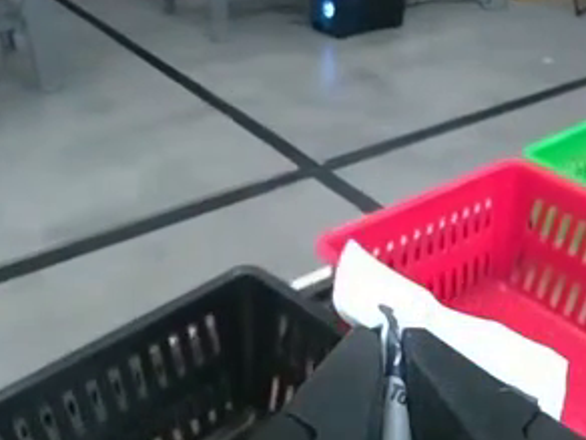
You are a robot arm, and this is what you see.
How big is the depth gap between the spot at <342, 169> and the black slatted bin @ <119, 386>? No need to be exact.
7 ft
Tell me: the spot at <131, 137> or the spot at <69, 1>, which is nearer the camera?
the spot at <131, 137>
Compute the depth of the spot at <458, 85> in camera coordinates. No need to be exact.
10 ft
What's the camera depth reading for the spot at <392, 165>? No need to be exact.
7 ft
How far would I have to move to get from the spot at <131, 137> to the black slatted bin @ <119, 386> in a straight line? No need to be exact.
8 ft
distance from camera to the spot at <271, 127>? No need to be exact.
8 ft
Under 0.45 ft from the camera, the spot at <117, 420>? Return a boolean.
false
